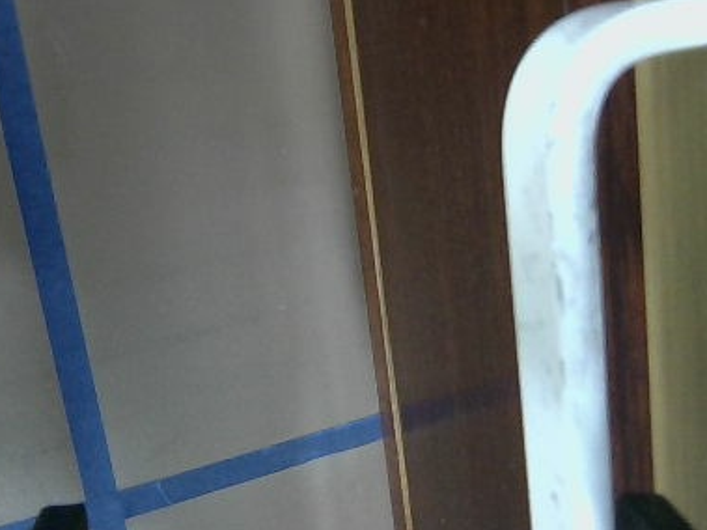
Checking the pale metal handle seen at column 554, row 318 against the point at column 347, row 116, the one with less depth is the pale metal handle seen at column 554, row 318.
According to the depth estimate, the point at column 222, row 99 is 25.9 cm from the camera.
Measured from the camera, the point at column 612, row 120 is 15.3 cm away.
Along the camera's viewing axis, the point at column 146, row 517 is 28.1 cm out.
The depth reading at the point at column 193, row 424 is 28.0 cm.
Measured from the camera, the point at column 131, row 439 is 27.3 cm away.
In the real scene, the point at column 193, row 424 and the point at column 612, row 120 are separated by 17.7 cm, point to point.
